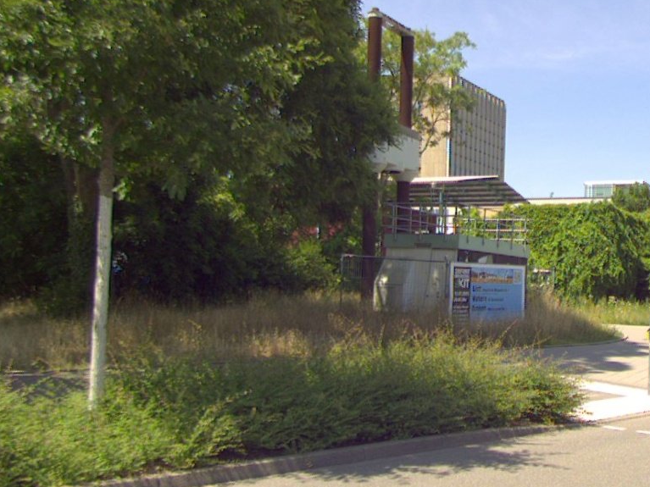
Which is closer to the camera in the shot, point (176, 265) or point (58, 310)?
point (58, 310)

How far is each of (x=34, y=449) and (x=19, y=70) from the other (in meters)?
2.95

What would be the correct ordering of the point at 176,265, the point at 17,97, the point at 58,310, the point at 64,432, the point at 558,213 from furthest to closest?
the point at 558,213 → the point at 176,265 → the point at 58,310 → the point at 17,97 → the point at 64,432

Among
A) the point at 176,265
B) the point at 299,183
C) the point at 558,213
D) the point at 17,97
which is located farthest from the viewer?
the point at 558,213

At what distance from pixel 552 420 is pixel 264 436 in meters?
3.82

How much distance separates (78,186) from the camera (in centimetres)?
1948

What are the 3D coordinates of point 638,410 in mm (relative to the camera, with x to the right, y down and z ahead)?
(4256, 2185, 10843)

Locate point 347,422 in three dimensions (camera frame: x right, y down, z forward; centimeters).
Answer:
(22, 167, 817)

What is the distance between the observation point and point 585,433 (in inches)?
357

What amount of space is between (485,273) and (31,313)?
11179 millimetres

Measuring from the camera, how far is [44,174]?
23352mm

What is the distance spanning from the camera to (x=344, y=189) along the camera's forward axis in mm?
17477

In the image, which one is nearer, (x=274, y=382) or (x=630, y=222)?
(x=274, y=382)

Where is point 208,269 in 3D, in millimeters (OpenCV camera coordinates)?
(-3423, 811, 26580)

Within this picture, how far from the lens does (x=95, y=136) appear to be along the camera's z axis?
773 cm

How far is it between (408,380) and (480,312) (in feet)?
46.9

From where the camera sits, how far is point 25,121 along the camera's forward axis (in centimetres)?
783

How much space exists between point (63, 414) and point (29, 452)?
0.68 metres

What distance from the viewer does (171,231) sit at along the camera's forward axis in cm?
2465

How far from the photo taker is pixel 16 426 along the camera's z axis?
6691mm

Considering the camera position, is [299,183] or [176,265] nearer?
[299,183]

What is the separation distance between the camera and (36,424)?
6698 millimetres

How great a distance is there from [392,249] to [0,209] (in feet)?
35.0
